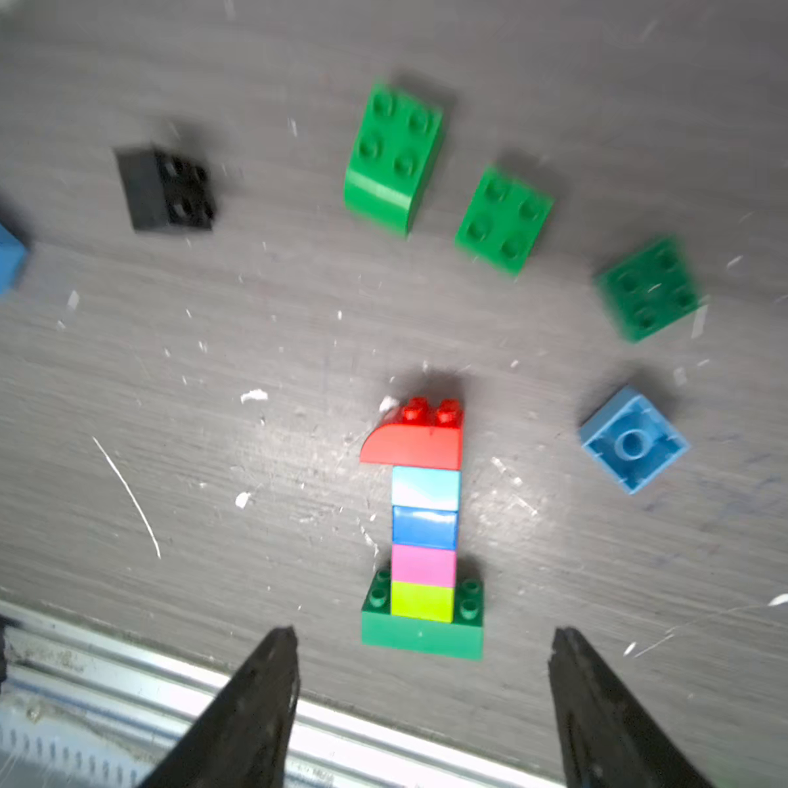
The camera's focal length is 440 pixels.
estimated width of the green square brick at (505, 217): 31mm.
